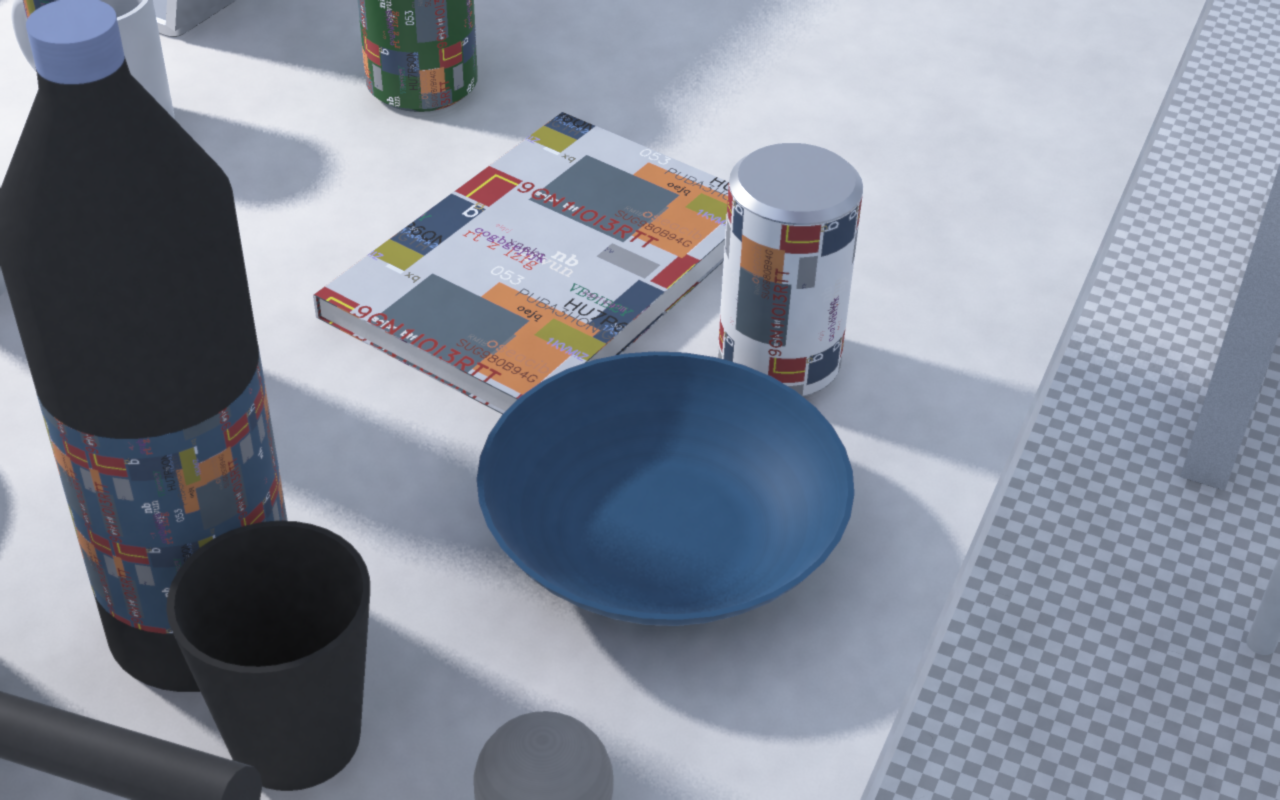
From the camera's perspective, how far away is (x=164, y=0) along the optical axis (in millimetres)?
1198

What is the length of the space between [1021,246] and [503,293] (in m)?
0.31

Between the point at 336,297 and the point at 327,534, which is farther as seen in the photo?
the point at 336,297

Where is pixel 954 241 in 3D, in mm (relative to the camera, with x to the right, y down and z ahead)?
(183, -92, 1038)

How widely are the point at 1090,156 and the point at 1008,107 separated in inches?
2.70

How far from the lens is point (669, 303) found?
3.235 ft

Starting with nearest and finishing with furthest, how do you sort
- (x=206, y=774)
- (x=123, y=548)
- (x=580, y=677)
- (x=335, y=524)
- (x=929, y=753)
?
(x=206, y=774), (x=123, y=548), (x=580, y=677), (x=335, y=524), (x=929, y=753)

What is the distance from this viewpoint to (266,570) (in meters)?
0.74

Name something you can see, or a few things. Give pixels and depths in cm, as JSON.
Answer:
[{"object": "can", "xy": [789, 263], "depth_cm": 86.8}, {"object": "bottle", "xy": [133, 330], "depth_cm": 64.6}]

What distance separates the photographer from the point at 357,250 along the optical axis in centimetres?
102.0

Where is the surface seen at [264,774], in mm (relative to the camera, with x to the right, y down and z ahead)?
(-156, 156, 739)

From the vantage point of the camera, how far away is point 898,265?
1.02 metres

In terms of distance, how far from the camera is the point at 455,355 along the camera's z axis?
0.93 metres

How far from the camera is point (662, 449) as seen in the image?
0.90m

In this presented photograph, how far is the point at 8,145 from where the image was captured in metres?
1.09

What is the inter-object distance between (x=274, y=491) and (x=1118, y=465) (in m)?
1.34

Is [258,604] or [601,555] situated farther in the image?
[601,555]

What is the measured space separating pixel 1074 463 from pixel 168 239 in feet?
4.71
